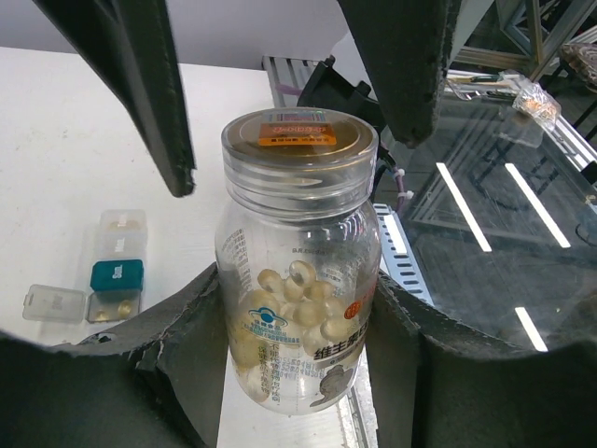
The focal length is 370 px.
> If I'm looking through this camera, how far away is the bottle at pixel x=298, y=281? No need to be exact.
Approx. 10 centimetres
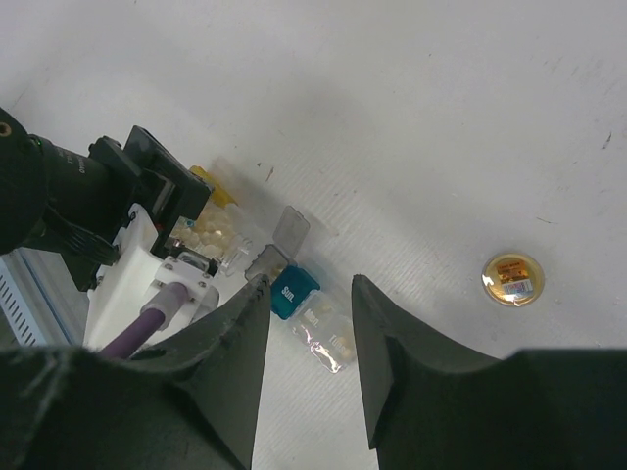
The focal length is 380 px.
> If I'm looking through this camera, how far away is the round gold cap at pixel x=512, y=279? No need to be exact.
Approx. 26 centimetres
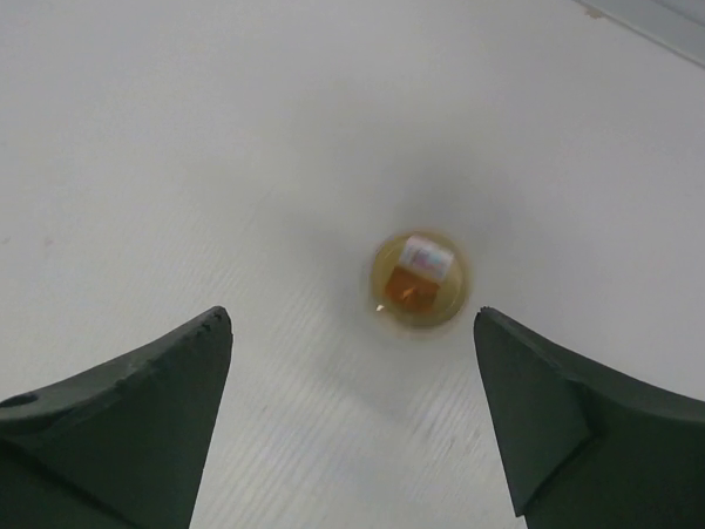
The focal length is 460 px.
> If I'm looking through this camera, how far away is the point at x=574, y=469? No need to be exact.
Approx. 8 centimetres
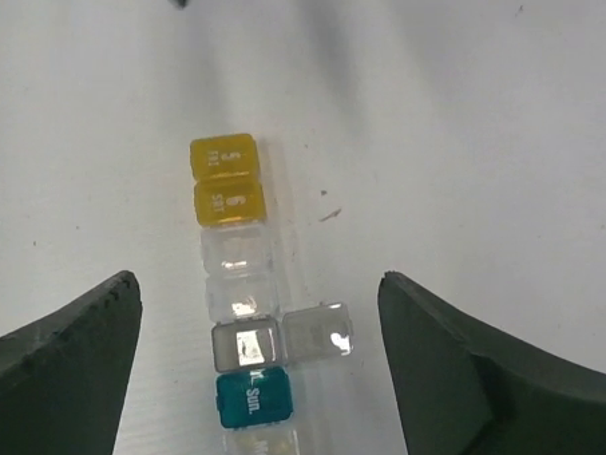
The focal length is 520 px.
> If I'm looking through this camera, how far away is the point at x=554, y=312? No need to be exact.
Approx. 33 centimetres
